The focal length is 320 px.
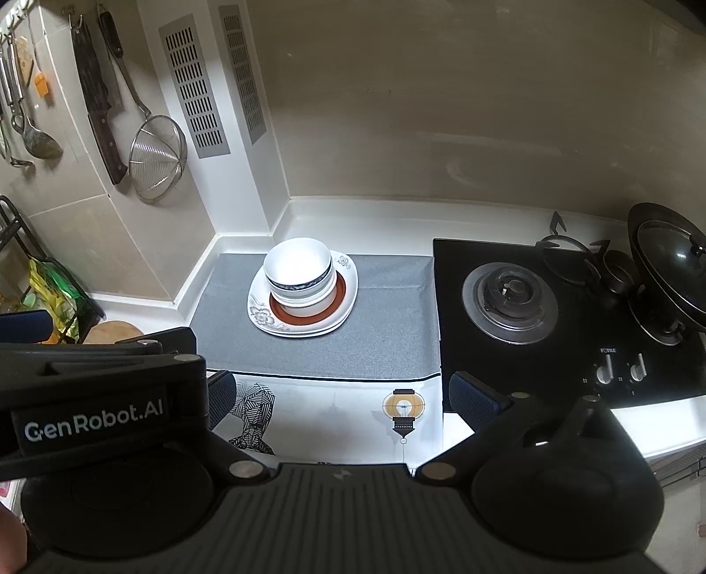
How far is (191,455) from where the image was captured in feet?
0.198

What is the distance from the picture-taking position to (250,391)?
20.52 inches

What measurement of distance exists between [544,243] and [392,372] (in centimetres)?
49.8

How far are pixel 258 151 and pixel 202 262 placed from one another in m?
0.273

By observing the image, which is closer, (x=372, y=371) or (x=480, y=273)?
(x=372, y=371)

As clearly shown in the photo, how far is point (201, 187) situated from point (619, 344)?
93.9cm

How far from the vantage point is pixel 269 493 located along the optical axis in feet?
0.164

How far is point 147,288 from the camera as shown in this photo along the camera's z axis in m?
0.589

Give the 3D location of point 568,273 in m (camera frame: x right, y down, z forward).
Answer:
(0.498, -0.049, 0.616)

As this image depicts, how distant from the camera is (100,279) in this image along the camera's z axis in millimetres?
598

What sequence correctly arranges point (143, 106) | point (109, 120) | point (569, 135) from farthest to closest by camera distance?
point (569, 135) → point (143, 106) → point (109, 120)

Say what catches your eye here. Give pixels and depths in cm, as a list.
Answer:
- black gas hob (569,349): 50.2 cm

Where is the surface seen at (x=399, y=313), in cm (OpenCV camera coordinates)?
(10.0, 3.2, 60.2)

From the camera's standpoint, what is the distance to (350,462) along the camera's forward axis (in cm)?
42.8

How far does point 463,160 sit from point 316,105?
0.342 meters

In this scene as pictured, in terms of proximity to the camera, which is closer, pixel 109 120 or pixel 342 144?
pixel 109 120

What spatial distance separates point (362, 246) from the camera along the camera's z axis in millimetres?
740

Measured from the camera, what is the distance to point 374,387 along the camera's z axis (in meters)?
0.512
